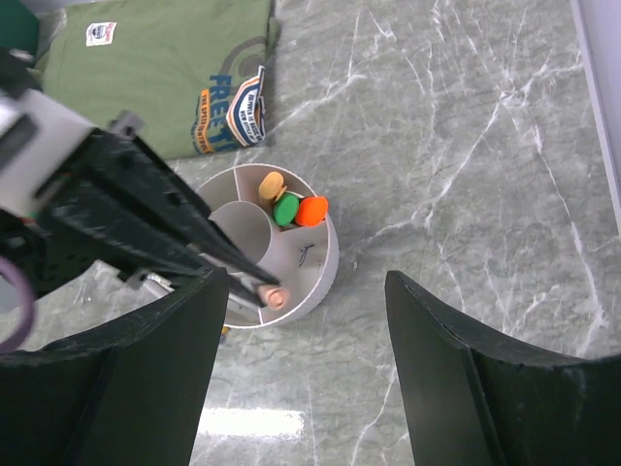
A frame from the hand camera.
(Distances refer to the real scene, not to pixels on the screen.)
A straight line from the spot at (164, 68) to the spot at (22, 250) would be 32.6 centimeters long.
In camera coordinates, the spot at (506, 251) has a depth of 38.6 centimeters.
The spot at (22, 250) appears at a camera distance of 26.5 centimeters.
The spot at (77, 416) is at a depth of 6.0 centimeters.
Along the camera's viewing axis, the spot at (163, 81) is 49.4 centimeters out.
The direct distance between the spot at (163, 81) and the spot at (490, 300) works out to 47.2 centimeters.
